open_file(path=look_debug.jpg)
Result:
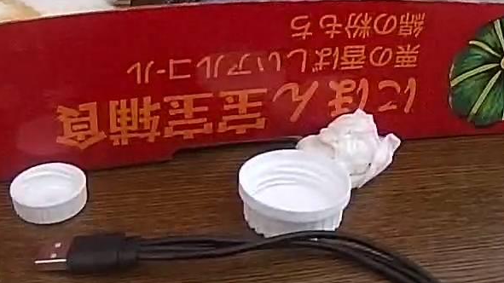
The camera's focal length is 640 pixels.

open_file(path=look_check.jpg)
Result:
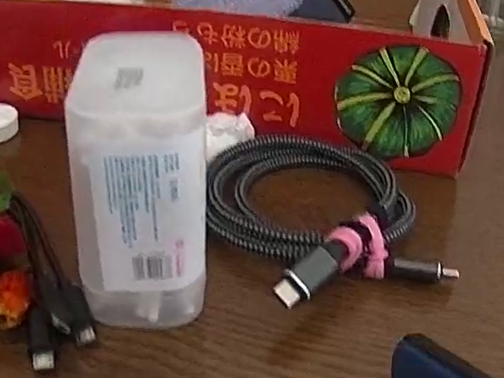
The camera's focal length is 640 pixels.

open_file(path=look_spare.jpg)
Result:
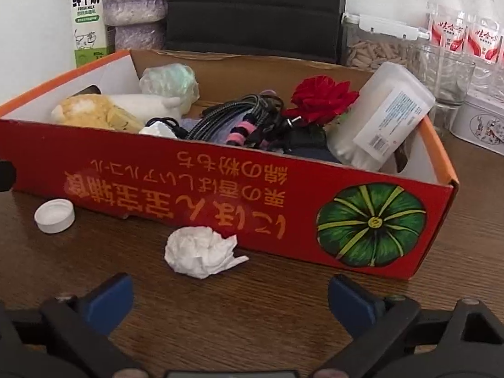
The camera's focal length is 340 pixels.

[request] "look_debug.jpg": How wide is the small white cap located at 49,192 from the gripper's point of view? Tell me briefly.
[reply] 30 mm
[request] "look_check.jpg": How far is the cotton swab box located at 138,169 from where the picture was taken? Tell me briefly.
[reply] Somewhere near 181 mm.
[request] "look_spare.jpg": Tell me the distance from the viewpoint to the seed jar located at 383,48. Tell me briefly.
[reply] 376 mm from the camera.
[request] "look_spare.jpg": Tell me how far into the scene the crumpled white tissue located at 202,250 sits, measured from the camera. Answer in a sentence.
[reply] It's about 184 mm away.
